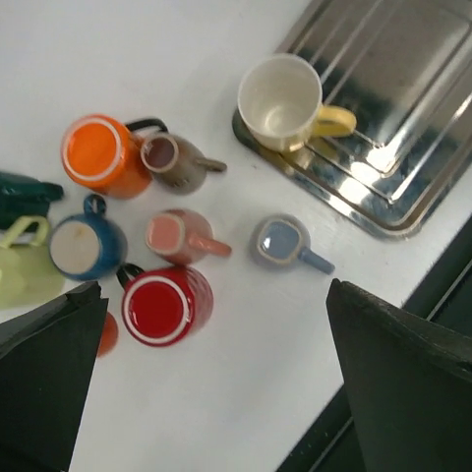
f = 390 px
Question: Suppose an object were set at the exact midpoint of the blue mug located at (88, 245) and the yellow-green mug located at (5, 275). Would it show up left of the blue mug located at (88, 245) in the image?
Answer: yes

Question: From the camera's view, which of the two is not the rightmost: the yellow-green mug located at (5, 275) or the blue mug located at (88, 245)?
Answer: the yellow-green mug

